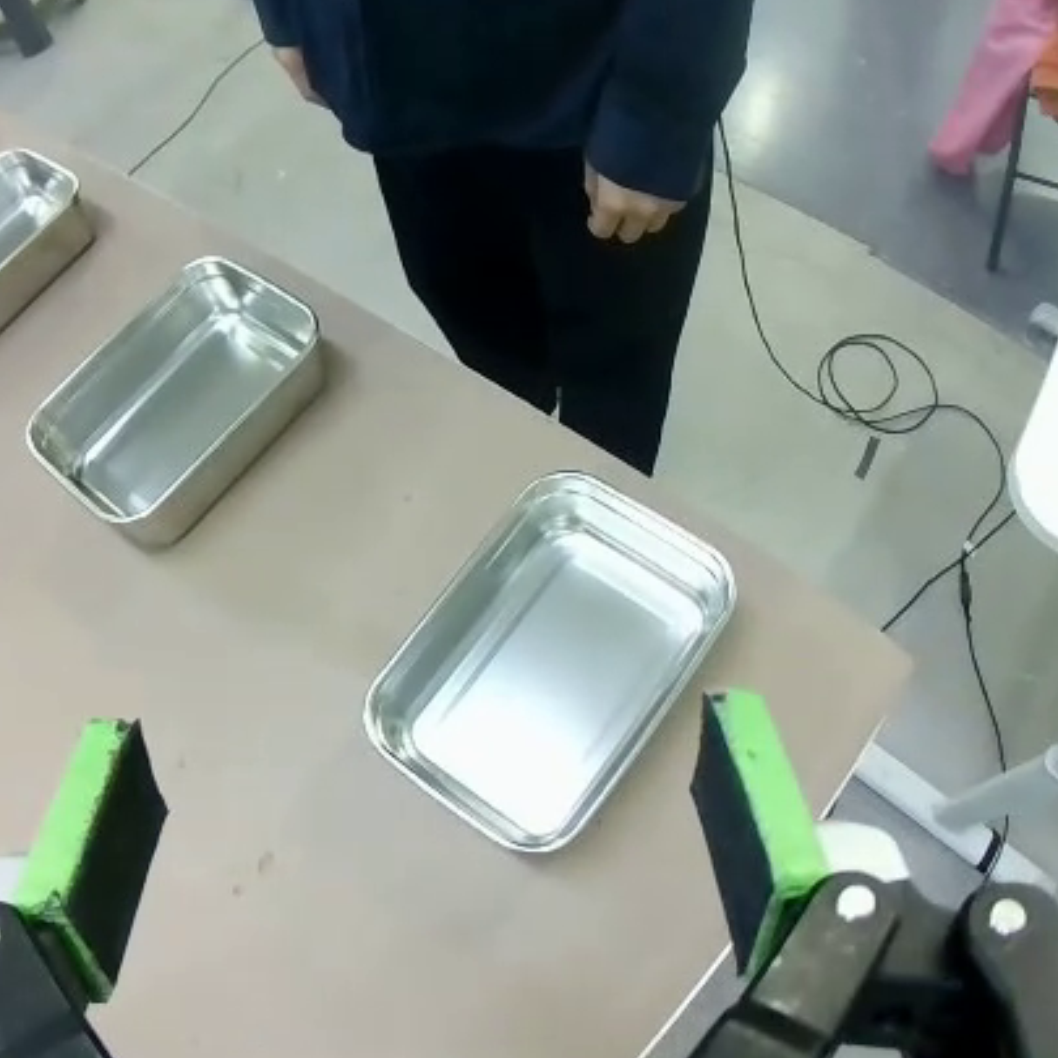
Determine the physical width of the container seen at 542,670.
0.130 m.

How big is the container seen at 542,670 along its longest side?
0.185 m.

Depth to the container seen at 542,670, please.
0.503 m.

